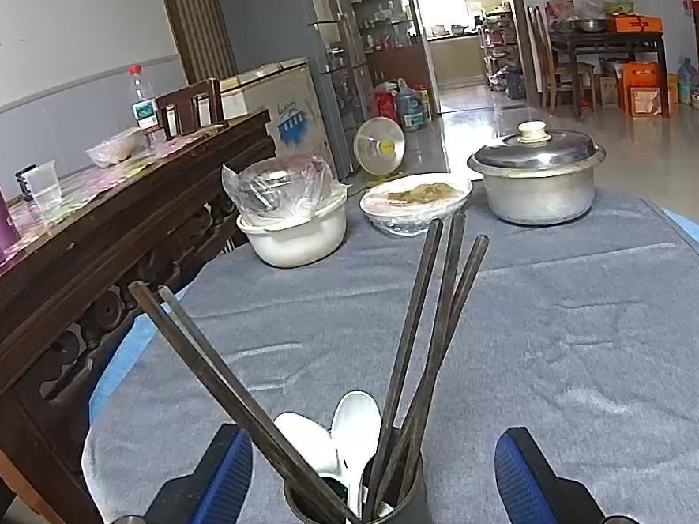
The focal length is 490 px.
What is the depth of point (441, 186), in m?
0.859
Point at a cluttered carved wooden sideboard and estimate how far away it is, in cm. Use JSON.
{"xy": [29, 337], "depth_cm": 49.1}
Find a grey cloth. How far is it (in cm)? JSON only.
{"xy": [652, 380], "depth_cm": 38.7}
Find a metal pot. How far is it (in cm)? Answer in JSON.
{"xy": [539, 176], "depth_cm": 63.7}
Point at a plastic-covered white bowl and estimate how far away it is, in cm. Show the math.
Location: (310, 241)
Endpoints: (253, 246), (345, 217)
Span in the image = √((345 - 253)² + (246 - 217)²) = 96 px
Physical span ≈ 15.1 cm
Depth = focal length · physical span / span in the image = 490 · 15.1 / 96 = 77.1 cm
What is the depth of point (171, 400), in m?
0.521
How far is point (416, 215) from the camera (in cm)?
75.5
